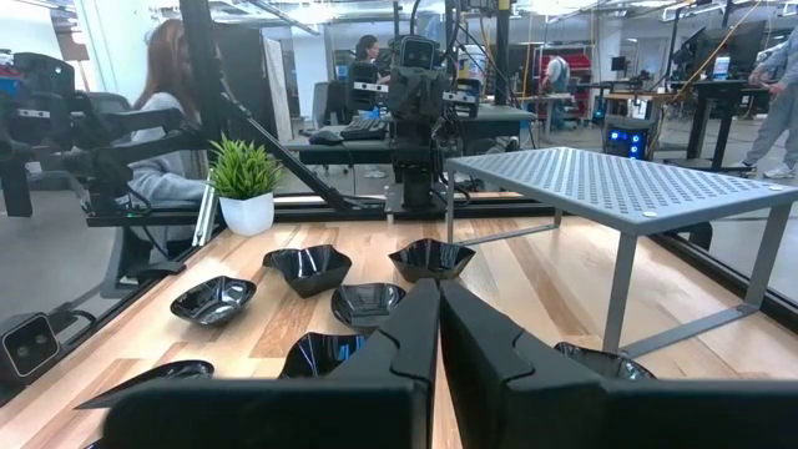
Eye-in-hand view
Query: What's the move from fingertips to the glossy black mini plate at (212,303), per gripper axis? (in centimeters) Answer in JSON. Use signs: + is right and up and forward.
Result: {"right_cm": -22.9, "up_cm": -19.3, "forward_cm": 30.5}
